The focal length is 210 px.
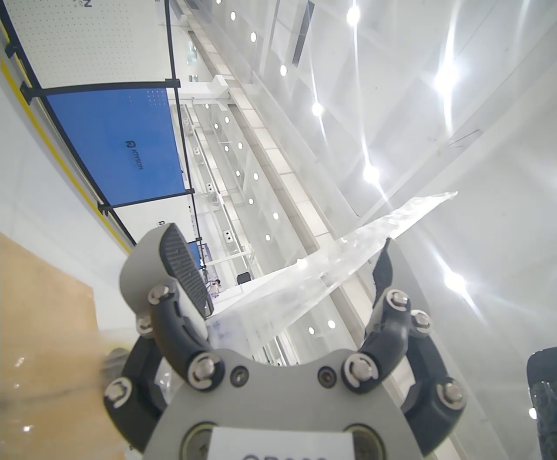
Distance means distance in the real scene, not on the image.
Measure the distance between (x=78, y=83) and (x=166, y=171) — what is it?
3.529 feet

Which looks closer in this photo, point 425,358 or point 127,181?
point 425,358

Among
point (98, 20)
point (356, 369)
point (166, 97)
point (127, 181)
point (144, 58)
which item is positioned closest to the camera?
point (356, 369)

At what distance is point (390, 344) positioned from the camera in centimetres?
6.8

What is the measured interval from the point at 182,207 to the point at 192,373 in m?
3.301

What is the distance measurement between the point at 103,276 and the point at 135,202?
968 mm

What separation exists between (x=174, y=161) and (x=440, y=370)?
9.103ft

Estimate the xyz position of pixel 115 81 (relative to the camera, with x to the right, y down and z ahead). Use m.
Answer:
(-1.366, -1.194, 1.563)

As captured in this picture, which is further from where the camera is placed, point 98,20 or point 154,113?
point 154,113

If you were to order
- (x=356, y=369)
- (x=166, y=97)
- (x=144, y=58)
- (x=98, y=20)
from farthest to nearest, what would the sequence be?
(x=166, y=97), (x=144, y=58), (x=98, y=20), (x=356, y=369)

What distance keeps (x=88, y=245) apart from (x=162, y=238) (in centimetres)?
267.4

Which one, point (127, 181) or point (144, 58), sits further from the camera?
point (127, 181)

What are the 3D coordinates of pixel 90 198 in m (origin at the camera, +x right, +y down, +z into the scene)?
(-2.172, -0.349, 2.217)

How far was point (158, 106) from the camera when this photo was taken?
72.69 inches

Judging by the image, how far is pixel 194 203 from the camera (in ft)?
10.009

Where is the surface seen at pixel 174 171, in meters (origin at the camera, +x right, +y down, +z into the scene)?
(-1.324, -0.708, 2.465)

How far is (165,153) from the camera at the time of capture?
2.238 metres

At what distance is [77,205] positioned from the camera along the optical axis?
1941 mm

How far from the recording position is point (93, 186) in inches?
86.71

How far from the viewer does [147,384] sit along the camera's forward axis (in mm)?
68

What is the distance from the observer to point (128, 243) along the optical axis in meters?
3.122

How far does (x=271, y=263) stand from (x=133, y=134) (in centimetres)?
519.4

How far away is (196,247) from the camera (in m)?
3.798
